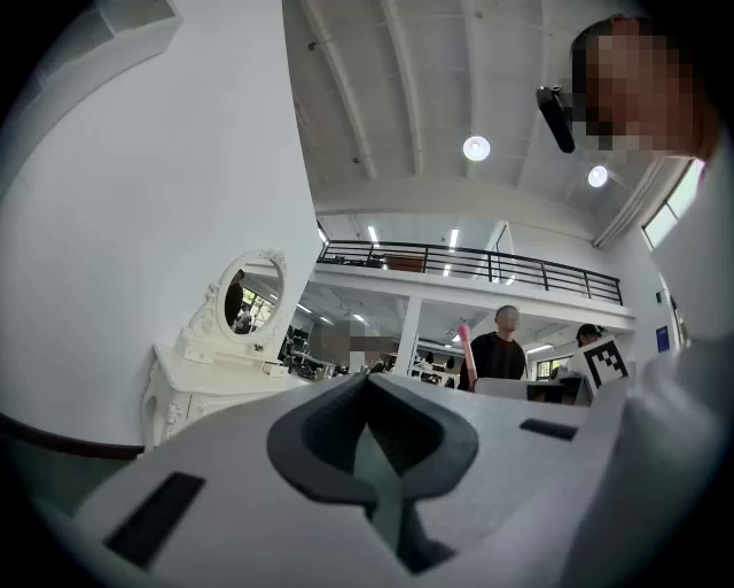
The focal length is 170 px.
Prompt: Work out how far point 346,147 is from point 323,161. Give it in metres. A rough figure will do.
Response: 0.8 m

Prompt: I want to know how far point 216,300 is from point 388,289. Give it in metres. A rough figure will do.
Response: 2.9 m

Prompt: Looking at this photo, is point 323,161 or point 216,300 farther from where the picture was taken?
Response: Point 323,161

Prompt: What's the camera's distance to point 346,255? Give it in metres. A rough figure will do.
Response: 4.3 m

